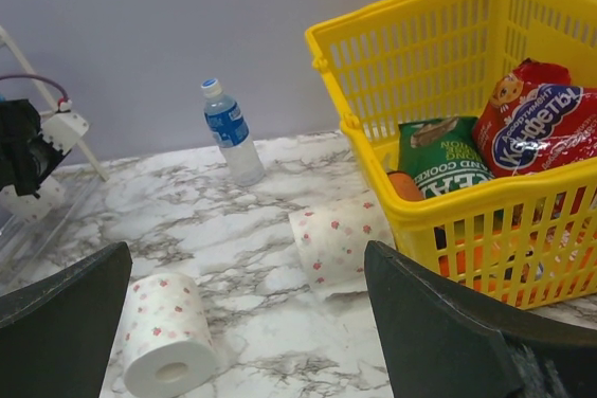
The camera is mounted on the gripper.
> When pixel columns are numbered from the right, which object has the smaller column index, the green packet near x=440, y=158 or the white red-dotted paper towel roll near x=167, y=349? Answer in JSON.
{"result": "the green packet"}
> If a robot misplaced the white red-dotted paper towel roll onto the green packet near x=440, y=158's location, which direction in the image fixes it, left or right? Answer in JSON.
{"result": "left"}
